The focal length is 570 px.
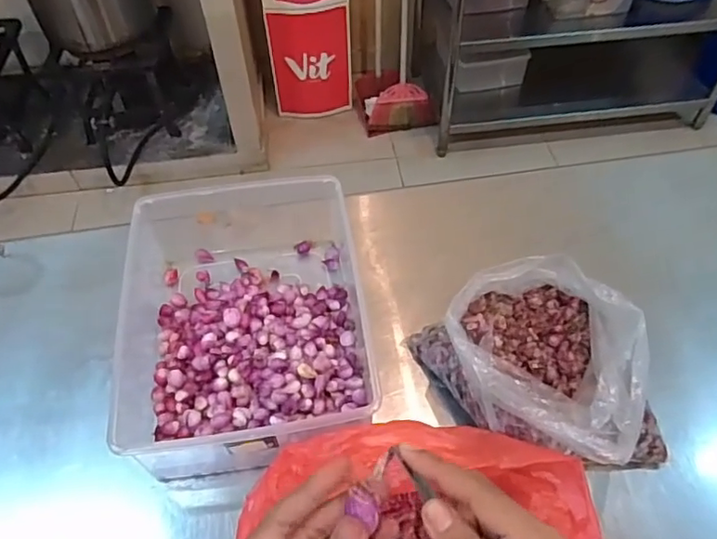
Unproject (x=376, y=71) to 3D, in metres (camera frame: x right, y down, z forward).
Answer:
(0.071, -0.777, 2.243)

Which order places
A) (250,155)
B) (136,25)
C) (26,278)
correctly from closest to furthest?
(26,278) < (136,25) < (250,155)

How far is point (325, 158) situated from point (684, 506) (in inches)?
68.76

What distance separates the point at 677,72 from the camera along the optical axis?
84.37 inches

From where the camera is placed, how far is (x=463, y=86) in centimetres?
256.2

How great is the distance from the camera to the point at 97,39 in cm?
178.4

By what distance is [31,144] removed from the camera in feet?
6.727

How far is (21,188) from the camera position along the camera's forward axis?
198.5 cm

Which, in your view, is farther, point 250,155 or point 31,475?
point 250,155

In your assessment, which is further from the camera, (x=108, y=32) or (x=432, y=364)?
(x=108, y=32)

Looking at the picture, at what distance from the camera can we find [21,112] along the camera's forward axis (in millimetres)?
2098

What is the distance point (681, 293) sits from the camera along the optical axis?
828mm

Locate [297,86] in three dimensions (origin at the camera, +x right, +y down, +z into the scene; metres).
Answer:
(-0.229, -0.687, 2.156)

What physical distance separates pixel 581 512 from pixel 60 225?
6.535 feet

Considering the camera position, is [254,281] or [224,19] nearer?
[254,281]

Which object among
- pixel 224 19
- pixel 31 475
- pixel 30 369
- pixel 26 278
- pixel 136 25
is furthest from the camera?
pixel 136 25

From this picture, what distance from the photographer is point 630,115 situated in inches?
85.18

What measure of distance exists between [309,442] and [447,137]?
64.92 inches

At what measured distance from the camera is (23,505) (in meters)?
0.650

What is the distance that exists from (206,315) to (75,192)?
152.7cm

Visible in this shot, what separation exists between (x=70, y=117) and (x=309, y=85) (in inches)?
33.75

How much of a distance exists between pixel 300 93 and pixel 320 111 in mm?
106

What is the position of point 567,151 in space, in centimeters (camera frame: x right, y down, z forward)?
(79.4, -44.5, 217.0)
